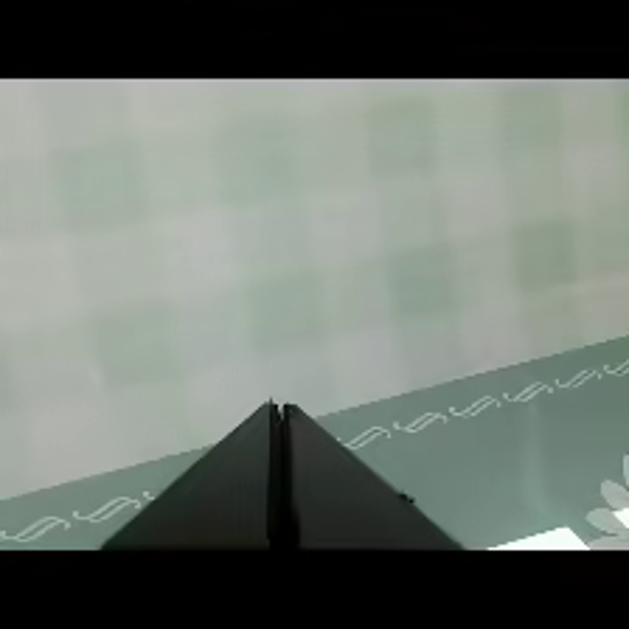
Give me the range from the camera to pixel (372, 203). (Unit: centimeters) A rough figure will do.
36 cm.
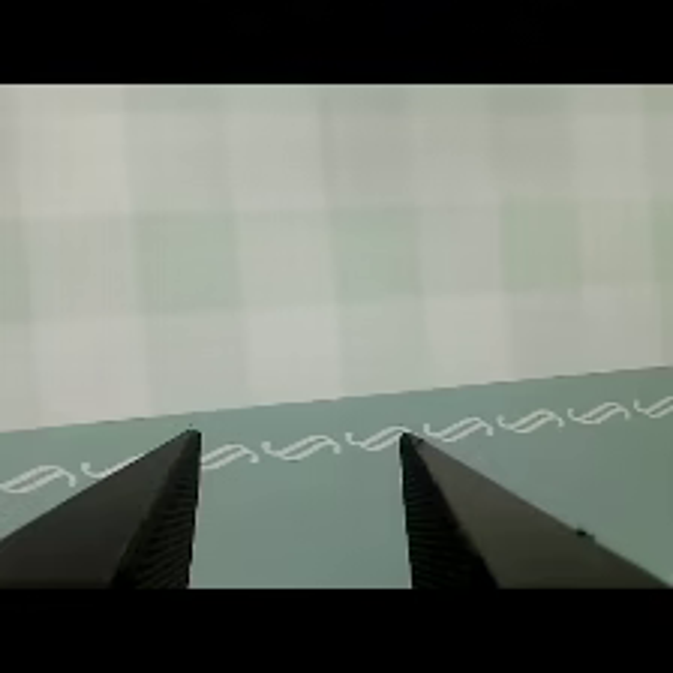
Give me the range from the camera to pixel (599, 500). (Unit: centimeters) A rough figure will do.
33 cm.
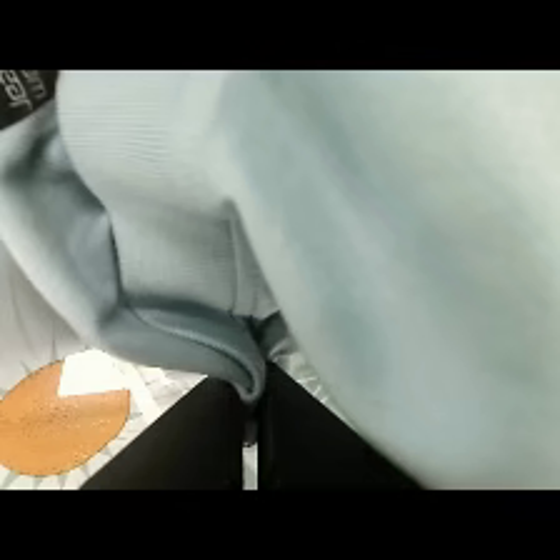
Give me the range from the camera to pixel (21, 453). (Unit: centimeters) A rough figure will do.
16 cm.
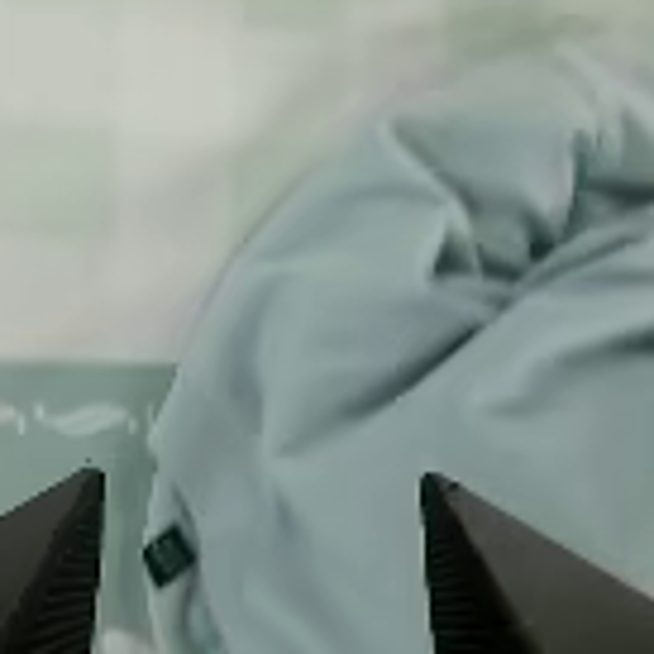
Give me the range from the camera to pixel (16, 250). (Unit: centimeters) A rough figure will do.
36 cm.
